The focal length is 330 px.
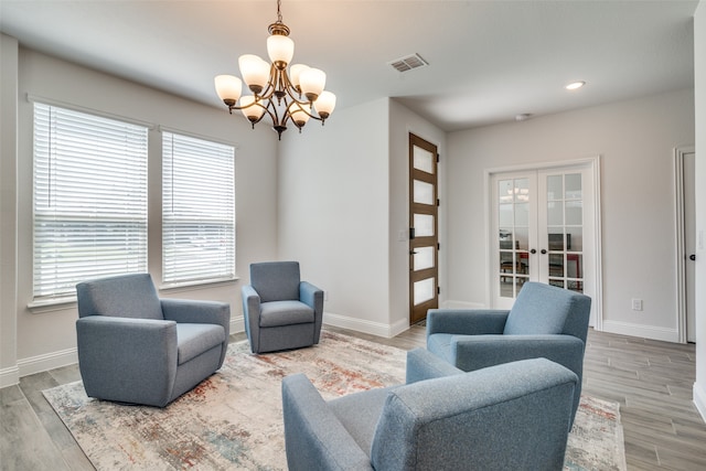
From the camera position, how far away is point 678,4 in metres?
2.20

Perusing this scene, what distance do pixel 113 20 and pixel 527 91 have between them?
3.77m

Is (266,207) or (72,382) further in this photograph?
(266,207)

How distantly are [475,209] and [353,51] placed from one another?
2961 mm

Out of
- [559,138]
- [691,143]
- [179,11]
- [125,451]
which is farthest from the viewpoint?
[559,138]

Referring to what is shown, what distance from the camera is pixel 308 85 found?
2049 millimetres

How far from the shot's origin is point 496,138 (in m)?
4.66

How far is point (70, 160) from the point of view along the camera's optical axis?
294 cm

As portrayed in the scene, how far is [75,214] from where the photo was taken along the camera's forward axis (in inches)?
117

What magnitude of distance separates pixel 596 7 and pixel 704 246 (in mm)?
1725

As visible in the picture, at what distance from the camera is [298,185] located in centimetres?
456

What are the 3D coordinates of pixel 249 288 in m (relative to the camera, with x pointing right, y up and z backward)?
(-1.08, -0.55, -3.46)

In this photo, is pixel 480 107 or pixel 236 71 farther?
pixel 480 107

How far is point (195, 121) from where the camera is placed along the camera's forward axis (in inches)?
152

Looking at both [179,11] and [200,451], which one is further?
[179,11]

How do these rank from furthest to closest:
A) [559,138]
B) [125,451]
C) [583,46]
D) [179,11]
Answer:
[559,138], [583,46], [179,11], [125,451]

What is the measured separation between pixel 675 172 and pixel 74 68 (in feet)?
19.7

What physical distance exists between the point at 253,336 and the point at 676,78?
482 centimetres

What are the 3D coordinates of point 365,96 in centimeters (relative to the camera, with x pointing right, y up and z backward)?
(14, 155, -370)

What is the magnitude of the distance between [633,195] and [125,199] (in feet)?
17.9

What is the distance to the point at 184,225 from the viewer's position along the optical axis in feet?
12.4

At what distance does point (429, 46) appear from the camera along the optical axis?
8.89ft

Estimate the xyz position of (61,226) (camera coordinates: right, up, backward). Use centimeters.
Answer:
(-256, 8, -291)
